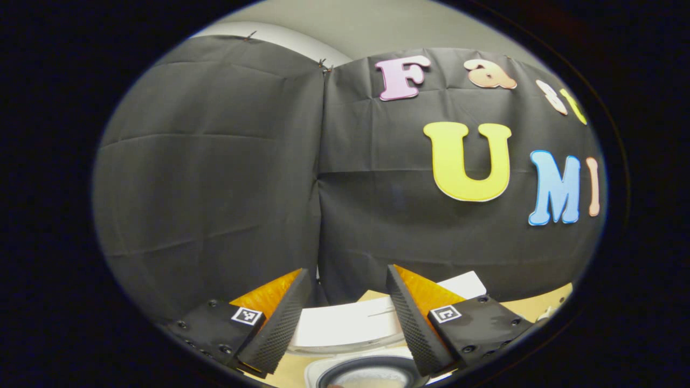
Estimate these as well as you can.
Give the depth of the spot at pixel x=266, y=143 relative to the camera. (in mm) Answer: 638mm
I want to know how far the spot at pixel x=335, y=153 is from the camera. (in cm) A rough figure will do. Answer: 84cm
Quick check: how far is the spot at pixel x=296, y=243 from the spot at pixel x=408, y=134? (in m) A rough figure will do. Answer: 0.74m
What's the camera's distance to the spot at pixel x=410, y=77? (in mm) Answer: 592mm
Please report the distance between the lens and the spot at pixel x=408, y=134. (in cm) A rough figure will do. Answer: 62cm
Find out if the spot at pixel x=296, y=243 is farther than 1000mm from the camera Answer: no
